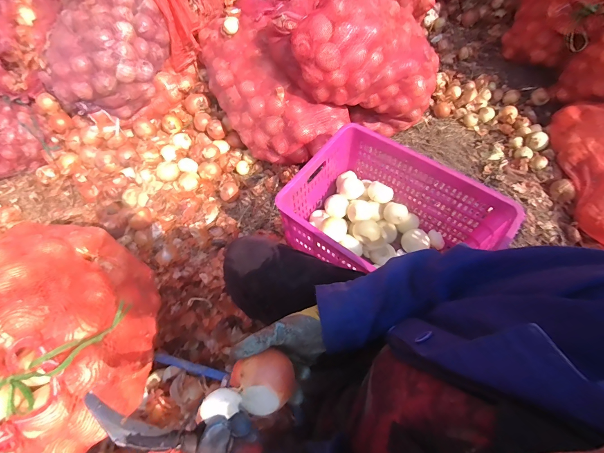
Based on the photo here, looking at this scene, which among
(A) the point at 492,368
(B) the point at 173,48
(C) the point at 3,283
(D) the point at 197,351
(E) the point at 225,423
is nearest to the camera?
(A) the point at 492,368

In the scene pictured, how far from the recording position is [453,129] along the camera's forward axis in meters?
1.283

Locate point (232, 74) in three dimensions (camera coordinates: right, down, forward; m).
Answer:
(-0.245, -0.535, 1.062)

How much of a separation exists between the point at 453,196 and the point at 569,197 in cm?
57.4

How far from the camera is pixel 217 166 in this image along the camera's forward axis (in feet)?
3.753

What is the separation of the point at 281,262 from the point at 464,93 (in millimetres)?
1267

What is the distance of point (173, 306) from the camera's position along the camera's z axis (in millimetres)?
962

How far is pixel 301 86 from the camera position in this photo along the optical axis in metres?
0.971

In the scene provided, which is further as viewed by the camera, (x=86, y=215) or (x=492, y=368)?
(x=86, y=215)

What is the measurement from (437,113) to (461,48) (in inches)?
15.66

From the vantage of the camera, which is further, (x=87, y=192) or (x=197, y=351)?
(x=87, y=192)

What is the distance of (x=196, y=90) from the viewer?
1.165m

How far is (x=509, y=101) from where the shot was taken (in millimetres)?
1326

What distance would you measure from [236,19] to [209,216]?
0.674 metres

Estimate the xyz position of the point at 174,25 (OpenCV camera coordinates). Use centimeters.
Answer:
(-45.3, -71.8, 107.8)

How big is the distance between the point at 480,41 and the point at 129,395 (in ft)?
6.141

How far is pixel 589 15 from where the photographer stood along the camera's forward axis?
1031 mm

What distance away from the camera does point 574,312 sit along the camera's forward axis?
20.3 cm

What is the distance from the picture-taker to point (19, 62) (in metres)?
1.024

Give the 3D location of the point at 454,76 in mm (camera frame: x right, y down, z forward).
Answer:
(674, -666, 1340)

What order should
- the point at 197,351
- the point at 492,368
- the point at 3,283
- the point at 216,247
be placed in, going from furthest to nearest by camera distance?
1. the point at 216,247
2. the point at 197,351
3. the point at 3,283
4. the point at 492,368

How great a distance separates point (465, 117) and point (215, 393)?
1.400 meters

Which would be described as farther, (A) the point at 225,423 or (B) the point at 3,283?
(B) the point at 3,283
